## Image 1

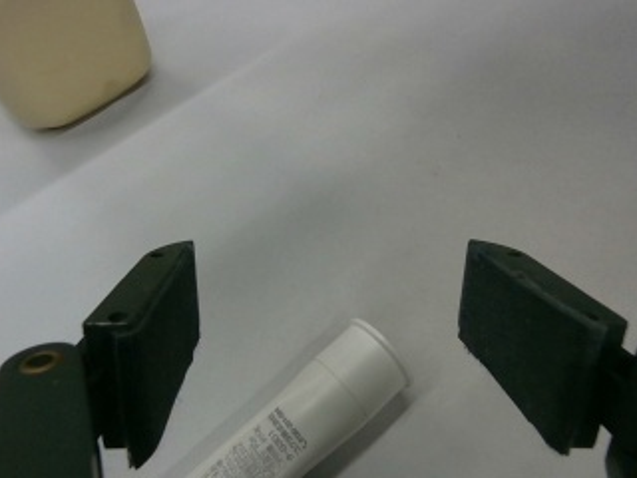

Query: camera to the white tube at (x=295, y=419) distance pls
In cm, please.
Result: 11.9 cm.
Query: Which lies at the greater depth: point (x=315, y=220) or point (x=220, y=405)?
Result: Point (x=315, y=220).
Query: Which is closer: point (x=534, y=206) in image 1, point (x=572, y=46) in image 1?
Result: Point (x=534, y=206) in image 1.
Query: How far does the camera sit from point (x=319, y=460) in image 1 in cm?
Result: 12.0 cm.
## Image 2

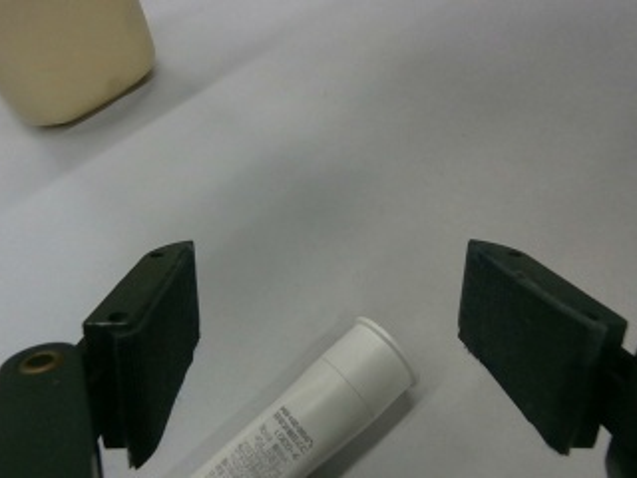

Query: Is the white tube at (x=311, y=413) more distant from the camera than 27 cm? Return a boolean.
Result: False
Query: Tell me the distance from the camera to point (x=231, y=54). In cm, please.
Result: 25.9 cm.
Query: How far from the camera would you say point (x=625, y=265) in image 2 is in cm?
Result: 16.7 cm.
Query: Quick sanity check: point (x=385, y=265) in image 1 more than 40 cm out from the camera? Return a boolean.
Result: False
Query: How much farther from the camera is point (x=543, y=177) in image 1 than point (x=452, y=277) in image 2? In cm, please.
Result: 2.7 cm.
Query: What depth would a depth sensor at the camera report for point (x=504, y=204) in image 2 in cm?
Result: 18.6 cm.
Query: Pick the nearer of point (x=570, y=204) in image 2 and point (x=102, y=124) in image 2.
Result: Point (x=570, y=204) in image 2.
